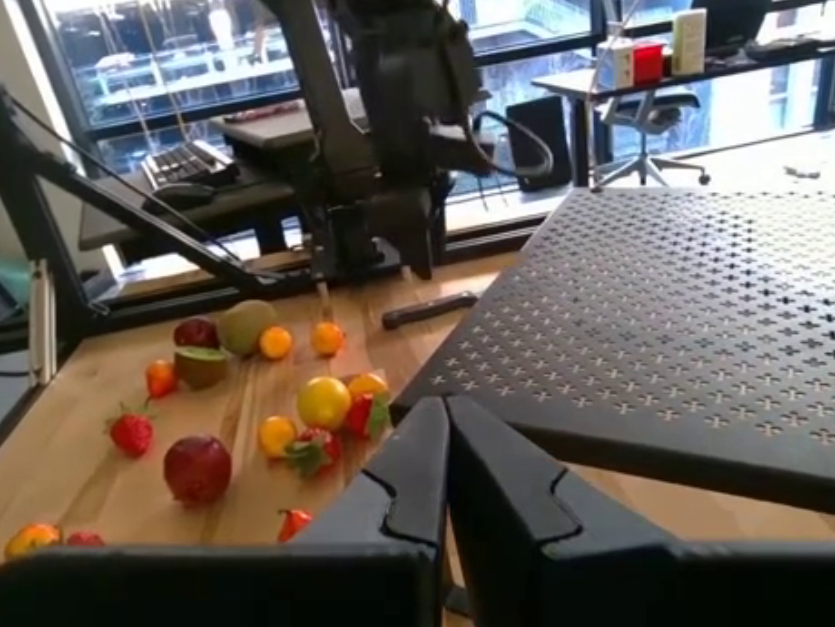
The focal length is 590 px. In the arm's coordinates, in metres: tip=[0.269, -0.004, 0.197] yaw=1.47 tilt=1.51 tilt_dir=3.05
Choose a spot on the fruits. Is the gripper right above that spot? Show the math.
Fruits: at (322, 406)
Spot straight below the gripper: below the image
Gap right in the image ≈ -0.102 m
Gap up in the image ≈ 0.296 m
Image right, in the arm's axes = (cos(yaw), sin(yaw)) = (cos(1.47), sin(1.47)) = (0.101, 0.995)
Image up, in the arm's axes = (-sin(yaw), cos(yaw)) = (-0.995, 0.101)
Move = gap right · image right + gap up · image up = -0.102 · (0.101, 0.995) + 0.296 · (-0.995, 0.101) = (-0.305, -0.072) m
New position = tip + move = (0.269, -0.004) + (-0.305, -0.072) = (-0.036, -0.076) m
Distance to move = √((-0.305)² + (-0.072)²) = 0.313 m
Lined up (within 0.02 m)? 0.313 ≥ 0.02, so no
